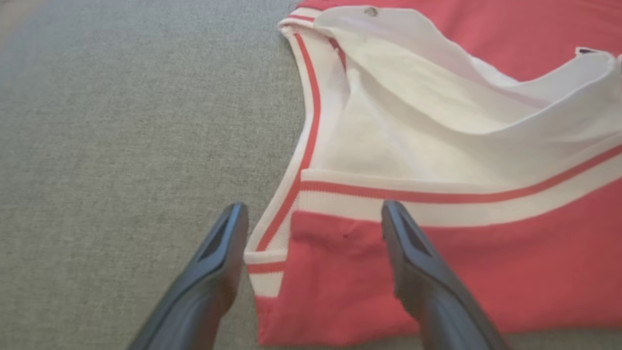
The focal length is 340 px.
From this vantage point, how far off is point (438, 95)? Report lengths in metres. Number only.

0.150

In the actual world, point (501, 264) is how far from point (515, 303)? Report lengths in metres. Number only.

0.014

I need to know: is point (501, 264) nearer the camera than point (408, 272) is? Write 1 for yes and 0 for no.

0

